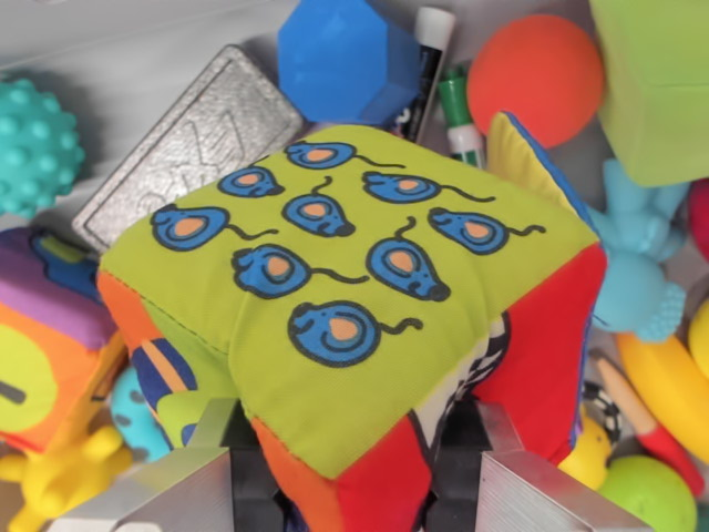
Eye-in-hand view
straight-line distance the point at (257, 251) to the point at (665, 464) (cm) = 32.8
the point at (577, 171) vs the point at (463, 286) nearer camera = point at (463, 286)
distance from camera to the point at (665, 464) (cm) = 33.3
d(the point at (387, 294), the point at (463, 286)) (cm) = 1.3
